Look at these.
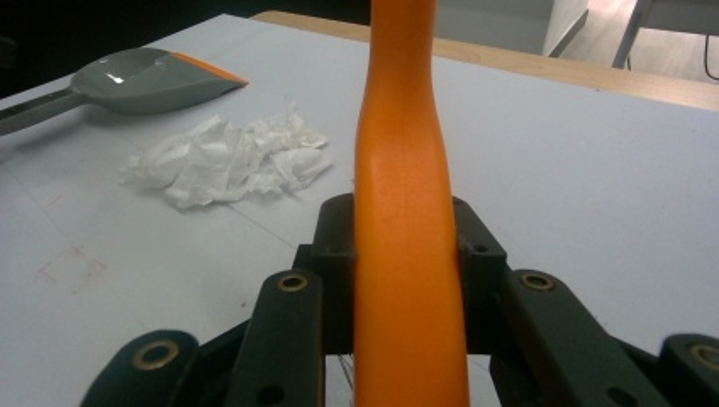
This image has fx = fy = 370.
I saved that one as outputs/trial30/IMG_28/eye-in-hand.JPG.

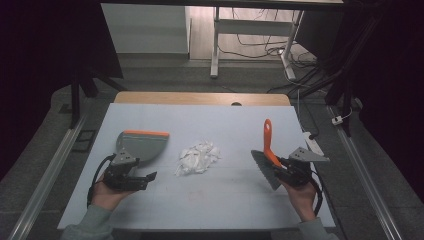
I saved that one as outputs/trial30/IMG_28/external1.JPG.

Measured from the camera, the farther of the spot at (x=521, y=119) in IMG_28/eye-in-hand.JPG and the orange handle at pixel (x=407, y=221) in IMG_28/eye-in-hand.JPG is the spot at (x=521, y=119) in IMG_28/eye-in-hand.JPG.
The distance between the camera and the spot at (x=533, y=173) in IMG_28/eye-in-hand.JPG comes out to 27.4 cm.
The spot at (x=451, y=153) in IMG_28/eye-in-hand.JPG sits 30.1 cm from the camera.
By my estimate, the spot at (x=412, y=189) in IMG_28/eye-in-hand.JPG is 8.6 cm from the camera.
